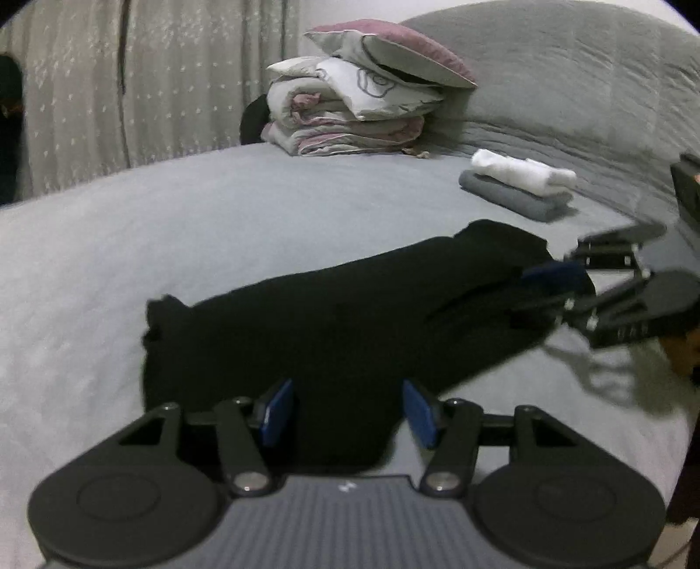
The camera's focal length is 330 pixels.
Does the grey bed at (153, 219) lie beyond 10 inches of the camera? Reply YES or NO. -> YES
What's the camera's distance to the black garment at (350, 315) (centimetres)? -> I'd estimate 19.9 centimetres.
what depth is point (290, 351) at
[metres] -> About 0.176 metres from the camera.
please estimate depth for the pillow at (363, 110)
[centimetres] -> 82.4 centimetres from the camera.
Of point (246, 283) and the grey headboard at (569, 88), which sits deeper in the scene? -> It would be the grey headboard at (569, 88).
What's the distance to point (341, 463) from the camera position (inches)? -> Close to 5.3 inches.
